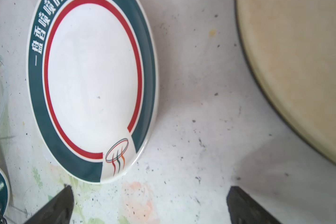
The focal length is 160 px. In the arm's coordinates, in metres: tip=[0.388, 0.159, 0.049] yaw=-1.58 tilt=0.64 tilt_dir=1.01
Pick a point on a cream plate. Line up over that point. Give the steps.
Cream plate: at (308, 53)
Going straight down, the gripper lands at: (173, 167)
Gap right in the picture ~ 0.063 m
Gap up in the picture ~ 0.073 m
Picture right, in the arm's axes = (cos(yaw), sin(yaw)) = (cos(-1.58), sin(-1.58)) = (-0.009, -1.000)
Picture up, in the arm's axes = (-sin(yaw), cos(yaw)) = (1.000, -0.009)
Move = gap right * picture right + gap up * picture up = 0.063 * (-0.009, -1.000) + 0.073 * (1.000, -0.009) = (0.072, -0.064) m
Goal = tip + move = (0.388, 0.159) + (0.072, -0.064) = (0.460, 0.095) m
Length of the move = sqrt(0.072**2 + (-0.064)**2) = 0.096 m
Lined up before the move (within 0.02 m)? 0.096 >= 0.02, so no
